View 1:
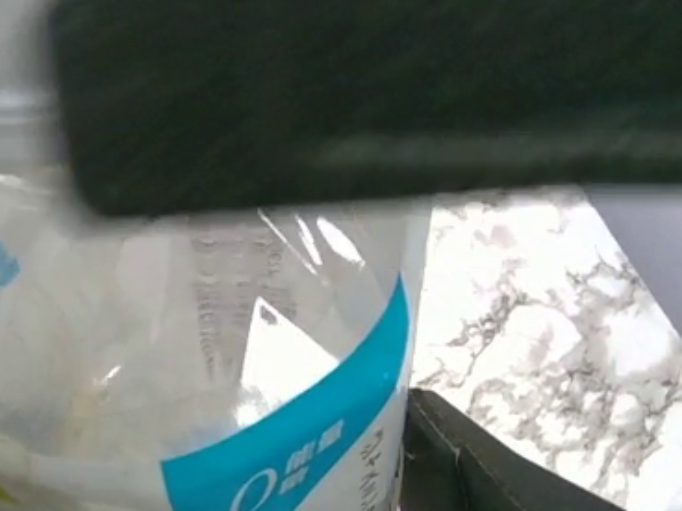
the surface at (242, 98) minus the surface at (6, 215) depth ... -0.023 metres
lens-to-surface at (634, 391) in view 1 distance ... 0.652 metres
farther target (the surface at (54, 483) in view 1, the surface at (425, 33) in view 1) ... the surface at (54, 483) in view 1
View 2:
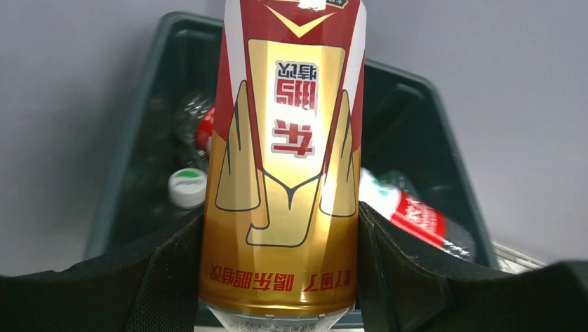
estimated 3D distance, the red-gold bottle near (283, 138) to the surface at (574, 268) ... 0.089 metres
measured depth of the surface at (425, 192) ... 0.340 metres
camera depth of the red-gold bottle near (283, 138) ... 0.112 metres
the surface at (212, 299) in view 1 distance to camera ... 0.068 metres
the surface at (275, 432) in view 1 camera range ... 0.071 metres
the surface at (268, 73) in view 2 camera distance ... 0.114 metres
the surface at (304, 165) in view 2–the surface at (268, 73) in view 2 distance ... 0.037 metres
